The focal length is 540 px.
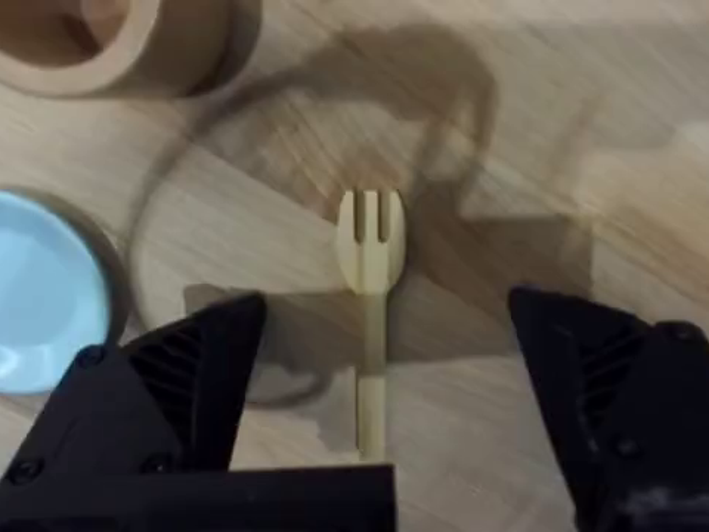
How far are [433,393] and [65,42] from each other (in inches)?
6.96

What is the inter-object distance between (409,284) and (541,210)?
55 mm

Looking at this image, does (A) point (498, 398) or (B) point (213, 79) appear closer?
(B) point (213, 79)

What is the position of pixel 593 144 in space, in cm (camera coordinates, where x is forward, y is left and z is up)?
(18.5, -8.4, 4.3)

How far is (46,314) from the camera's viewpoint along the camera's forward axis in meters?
0.210

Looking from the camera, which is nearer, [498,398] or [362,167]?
[362,167]

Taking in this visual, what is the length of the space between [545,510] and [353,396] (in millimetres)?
101

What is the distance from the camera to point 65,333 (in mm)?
211

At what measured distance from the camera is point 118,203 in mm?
200

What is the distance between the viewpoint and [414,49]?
0.586 ft

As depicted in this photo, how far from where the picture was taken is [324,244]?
20.1cm

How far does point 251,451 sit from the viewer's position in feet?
0.758

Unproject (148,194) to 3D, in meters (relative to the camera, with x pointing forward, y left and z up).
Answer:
(0.199, 0.074, 0.026)

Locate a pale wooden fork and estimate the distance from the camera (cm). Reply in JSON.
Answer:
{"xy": [371, 296], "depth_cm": 20.1}

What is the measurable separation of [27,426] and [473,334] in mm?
188

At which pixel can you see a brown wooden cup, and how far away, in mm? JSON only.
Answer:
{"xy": [89, 36], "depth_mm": 178}

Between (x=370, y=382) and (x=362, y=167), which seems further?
(x=370, y=382)

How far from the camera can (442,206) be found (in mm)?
195

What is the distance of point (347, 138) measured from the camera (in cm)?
18.9
